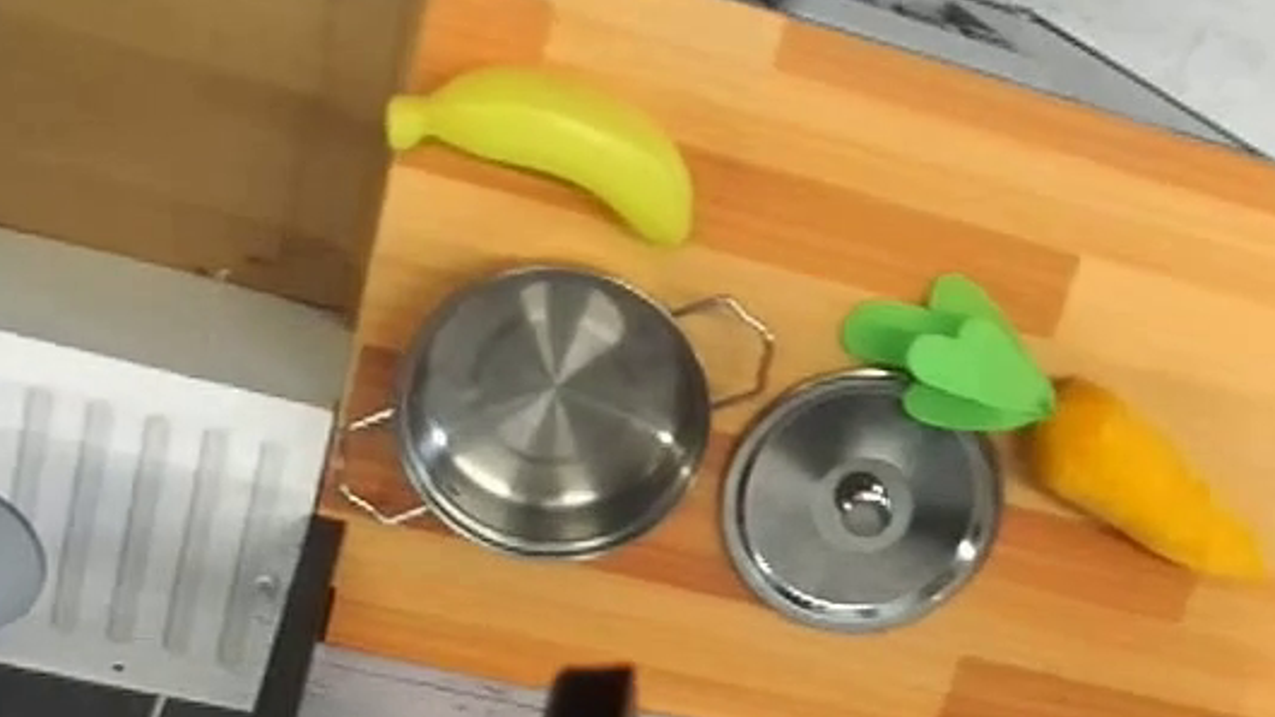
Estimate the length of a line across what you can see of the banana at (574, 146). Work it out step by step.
Actual size ≈ 8.0 cm
Edge pixels: (430, 94), (692, 190)
Size in pixels = √((692 − 430)² + (190 − 94)²) = 279 px
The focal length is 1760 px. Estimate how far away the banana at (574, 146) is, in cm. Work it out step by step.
Distance = focal length × actual size / size in pixels = 1760 × 8.0 / 279 = 50.5 cm
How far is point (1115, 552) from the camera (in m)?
0.614
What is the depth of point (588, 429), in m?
0.559
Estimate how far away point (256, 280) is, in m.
0.650
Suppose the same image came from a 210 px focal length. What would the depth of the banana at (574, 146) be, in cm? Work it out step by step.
Distance = focal length × actual size / size in pixels = 210 × 8.0 / 279 = 6.0 cm
